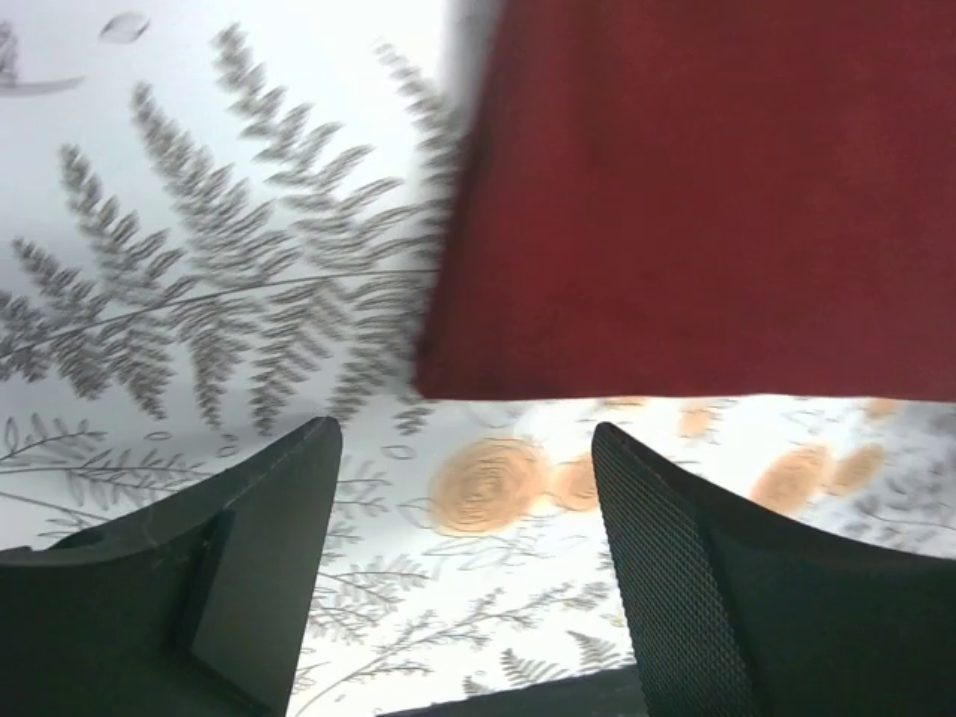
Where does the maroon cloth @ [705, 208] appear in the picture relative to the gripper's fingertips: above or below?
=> In the picture, the maroon cloth @ [705, 208] is above the gripper's fingertips.
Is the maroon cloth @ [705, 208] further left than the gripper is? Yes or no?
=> no
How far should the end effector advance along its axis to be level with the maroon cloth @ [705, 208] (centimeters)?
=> It's 4.7 cm.
